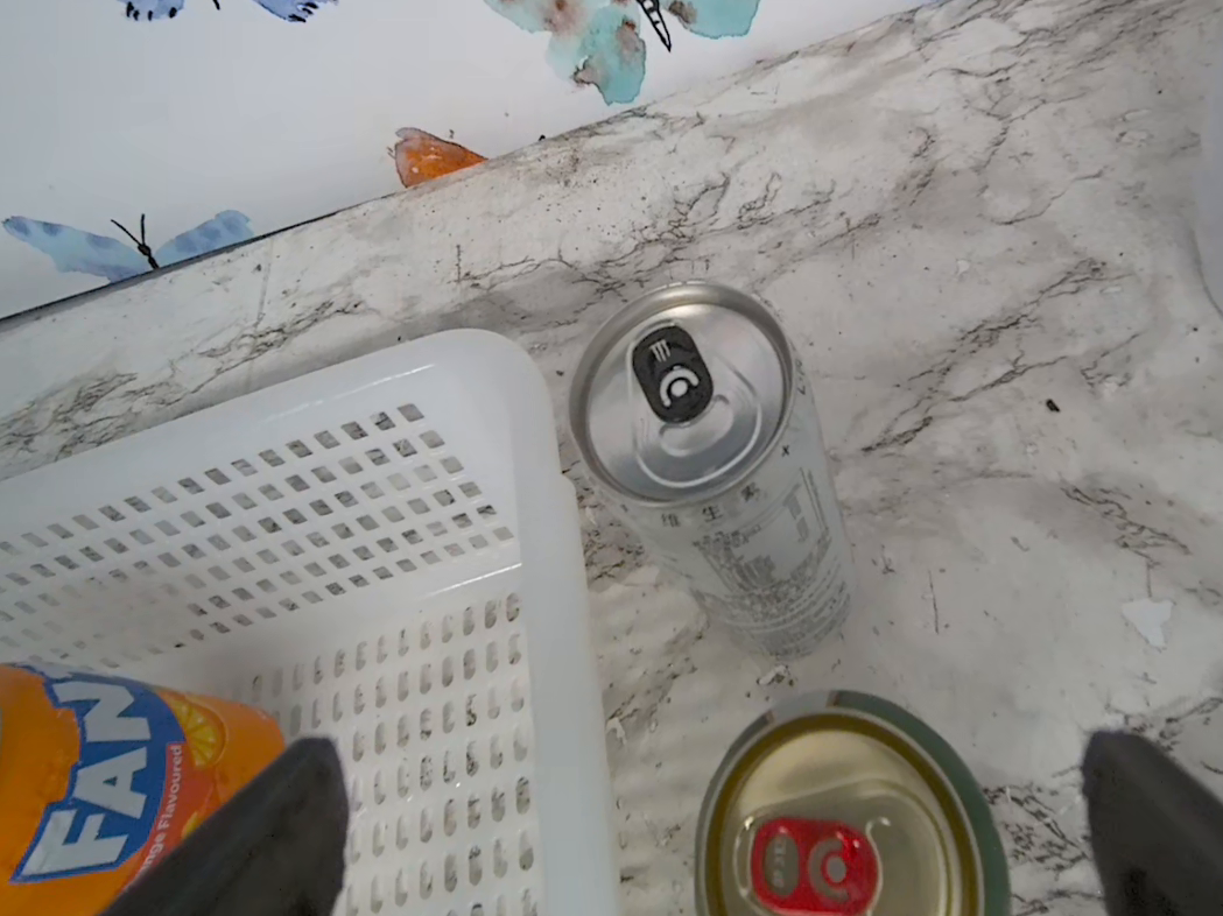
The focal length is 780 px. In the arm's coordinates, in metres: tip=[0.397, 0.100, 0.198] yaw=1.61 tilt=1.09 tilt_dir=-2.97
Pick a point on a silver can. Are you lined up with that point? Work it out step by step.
Silver can: pixel (694, 427)
Going straight down, the gripper lands at: (794, 846)
Offset right in the picture ≈ -0.012 m
Offset up in the picture ≈ 0.073 m
Picture right, in the arm's axes = (cos(yaw), sin(yaw)) = (cos(1.61), sin(1.61)) = (-0.039, 0.999)
Picture up, in the arm's axes = (-sin(yaw), cos(yaw)) = (-0.999, -0.039)
Move = offset right * picture right + offset up * picture up = -0.012 * (-0.039, 0.999) + 0.073 * (-0.999, -0.039) = (-0.072, -0.015) m
Target = tip + move = (0.397, 0.100) + (-0.072, -0.015) = (0.325, 0.085) m
Length of the move = sqrt((-0.072)^2 + (-0.015)^2) = 0.074 m
Lined up (within 0.02 m)? 0.074 >= 0.02, so no
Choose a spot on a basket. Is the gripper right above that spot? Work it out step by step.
Basket: pixel (313, 554)
Going straight down, the gripper lands at: (794, 846)
Offset right in the picture ≈ -0.190 m
Offset up in the picture ≈ 0.099 m
Picture right, in the arm's axes = (cos(yaw), sin(yaw)) = (cos(1.61), sin(1.61)) = (-0.039, 0.999)
Picture up, in the arm's axes = (-sin(yaw), cos(yaw)) = (-0.999, -0.039)
Move = offset right * picture right + offset up * picture up = -0.190 * (-0.039, 0.999) + 0.099 * (-0.999, -0.039) = (-0.091, -0.194) m
Target = tip + move = (0.397, 0.100) + (-0.091, -0.194) = (0.306, -0.094) m
Length of the move = sqrt((-0.091)^2 + (-0.194)^2) = 0.214 m
Lined up (within 0.02 m)? 0.214 >= 0.02, so no
